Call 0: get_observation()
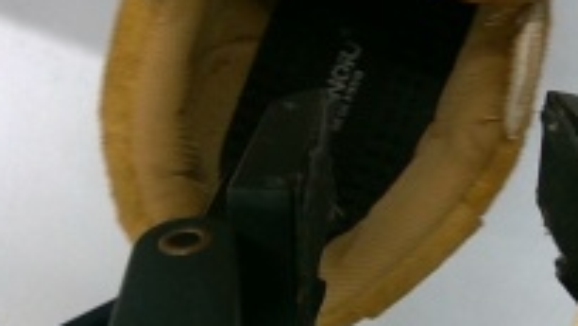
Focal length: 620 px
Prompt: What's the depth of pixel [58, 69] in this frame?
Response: 29.6 cm

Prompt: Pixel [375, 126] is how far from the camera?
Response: 23.2 cm

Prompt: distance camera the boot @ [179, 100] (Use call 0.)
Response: 15.1 cm

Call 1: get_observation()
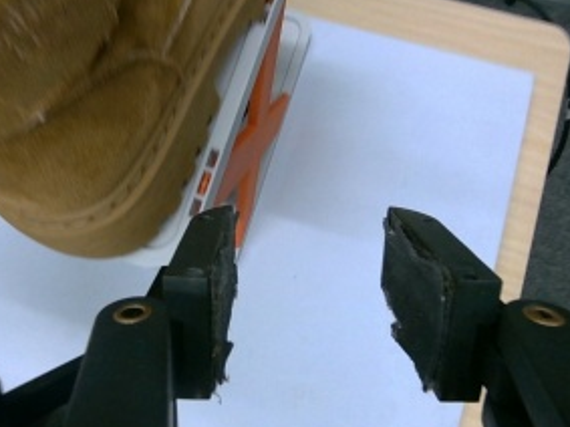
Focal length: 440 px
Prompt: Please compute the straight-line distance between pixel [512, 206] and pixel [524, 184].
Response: 2.4 cm

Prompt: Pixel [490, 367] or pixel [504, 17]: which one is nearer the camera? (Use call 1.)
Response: pixel [490, 367]

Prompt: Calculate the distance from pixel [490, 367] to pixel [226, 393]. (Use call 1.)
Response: 32.7 cm

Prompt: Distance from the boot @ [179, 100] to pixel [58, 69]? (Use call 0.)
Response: 16.8 cm

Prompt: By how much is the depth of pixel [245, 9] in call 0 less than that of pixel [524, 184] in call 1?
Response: 17.9 cm

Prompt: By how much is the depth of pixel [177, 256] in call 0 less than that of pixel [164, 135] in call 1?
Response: 11.4 cm

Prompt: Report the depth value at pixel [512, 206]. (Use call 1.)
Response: 39.7 cm

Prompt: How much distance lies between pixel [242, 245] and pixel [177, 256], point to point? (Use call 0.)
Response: 0.9 cm

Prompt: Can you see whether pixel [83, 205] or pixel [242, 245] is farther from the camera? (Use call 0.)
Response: pixel [83, 205]

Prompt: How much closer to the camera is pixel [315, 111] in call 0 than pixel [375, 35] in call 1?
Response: 32.2 cm

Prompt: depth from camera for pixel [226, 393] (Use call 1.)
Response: 36.4 cm

